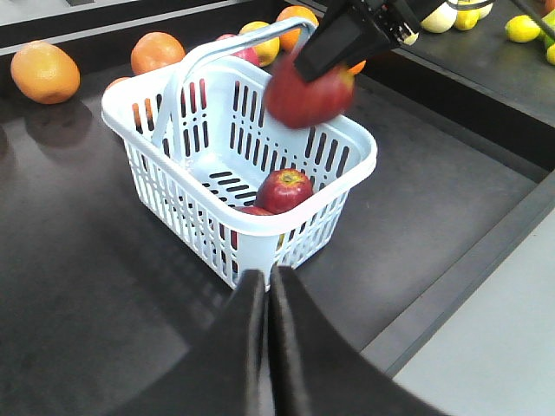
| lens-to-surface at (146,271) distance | 47.5 centimetres |
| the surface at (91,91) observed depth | 74.1 centimetres |
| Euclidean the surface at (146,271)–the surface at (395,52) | 59.9 centimetres |
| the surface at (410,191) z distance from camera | 61.4 centimetres |
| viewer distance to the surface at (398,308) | 46.9 centimetres |
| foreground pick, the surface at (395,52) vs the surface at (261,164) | the surface at (261,164) |
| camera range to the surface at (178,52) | 72.0 centimetres |
